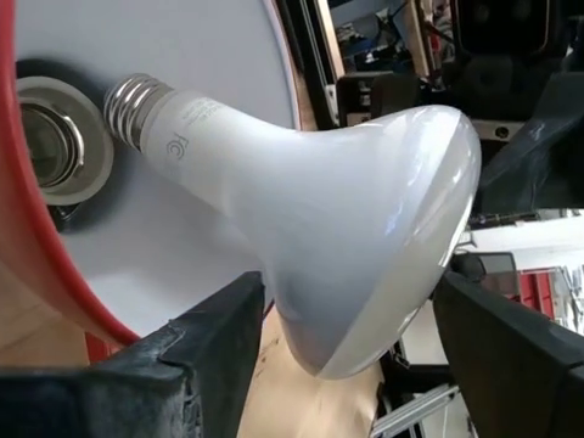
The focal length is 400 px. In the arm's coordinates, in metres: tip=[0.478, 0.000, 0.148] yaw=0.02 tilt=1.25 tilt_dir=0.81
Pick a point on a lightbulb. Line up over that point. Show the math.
Lightbulb: pixel (340, 207)
Where the gripper would land: (22, 326)
Gap right in the picture ≈ -0.022 m (measured in the arm's xy plane; from this camera angle, the point appears right of the landing spot)
Gap up in the picture ≈ 0.015 m
Picture right, in the arm's axes = (cos(yaw), sin(yaw)) = (cos(0.02), sin(0.02)) = (1.000, 0.020)
Picture up, in the arm's axes = (-sin(yaw), cos(yaw)) = (-0.020, 1.000)
Move = gap right · picture right + gap up · picture up = -0.022 · (1.000, 0.020) + 0.015 · (-0.020, 1.000) = (-0.022, 0.015) m
New position = tip + move = (0.478, 0.000) + (-0.022, 0.015) = (0.456, 0.015) m
Distance to move = √((-0.022)² + 0.015²) = 0.027 m
Lined up before moving (within 0.02 m)? 0.027 ≥ 0.02, so no
